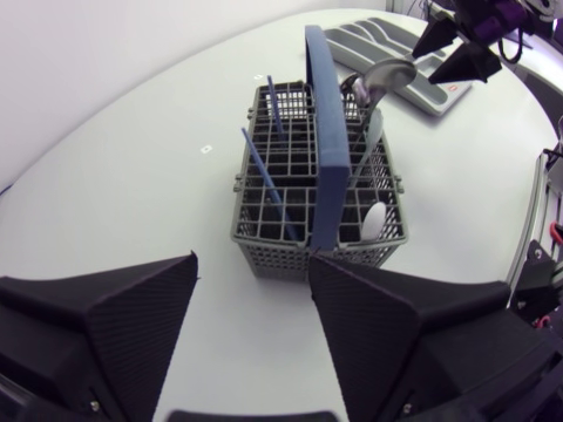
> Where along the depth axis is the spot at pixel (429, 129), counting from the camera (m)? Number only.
0.428
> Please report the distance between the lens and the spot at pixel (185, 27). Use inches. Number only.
22.5
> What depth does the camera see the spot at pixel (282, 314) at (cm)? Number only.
29.3
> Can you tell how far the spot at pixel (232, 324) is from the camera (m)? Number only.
0.289
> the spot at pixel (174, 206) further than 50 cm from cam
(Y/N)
N
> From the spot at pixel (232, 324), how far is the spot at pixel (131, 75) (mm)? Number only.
658
